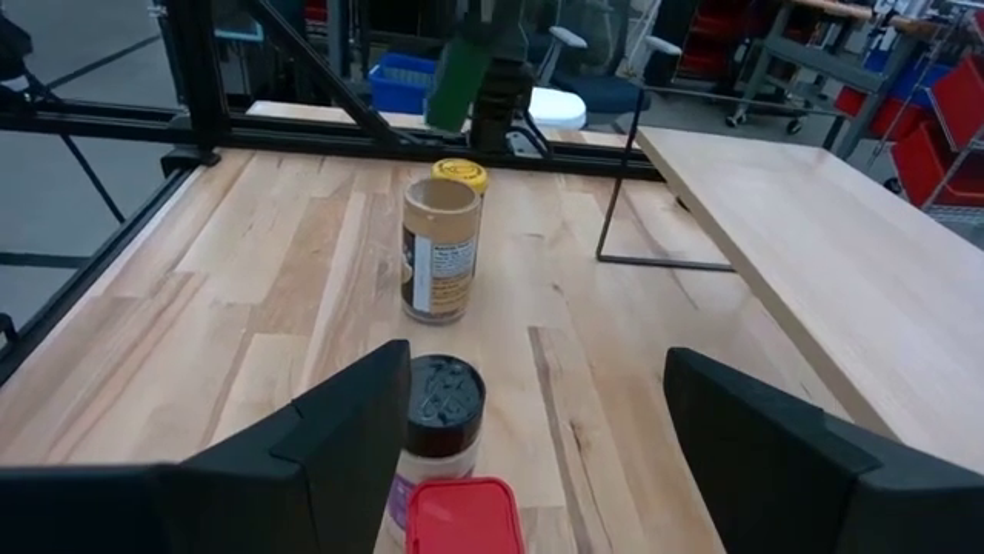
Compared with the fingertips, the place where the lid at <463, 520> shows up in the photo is lower.
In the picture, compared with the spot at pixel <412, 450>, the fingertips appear higher.
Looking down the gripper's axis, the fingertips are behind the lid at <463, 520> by 65 millimeters.
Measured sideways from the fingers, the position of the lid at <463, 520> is 23 millimeters to the left.
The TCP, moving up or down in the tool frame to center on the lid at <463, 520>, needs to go 112 millimeters down.
